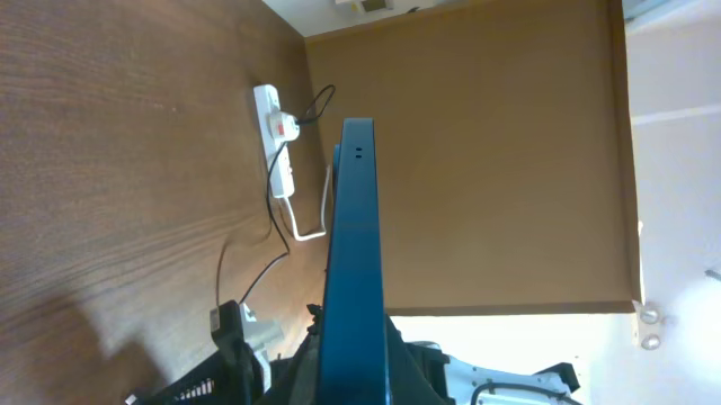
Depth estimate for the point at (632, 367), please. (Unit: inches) 107.7 in
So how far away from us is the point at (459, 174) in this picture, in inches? 39.2 in
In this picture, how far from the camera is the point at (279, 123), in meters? 0.644 m
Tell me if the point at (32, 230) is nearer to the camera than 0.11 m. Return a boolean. false
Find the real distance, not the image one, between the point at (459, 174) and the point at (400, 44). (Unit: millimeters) 394 mm
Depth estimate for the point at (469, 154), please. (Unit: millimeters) 985 mm
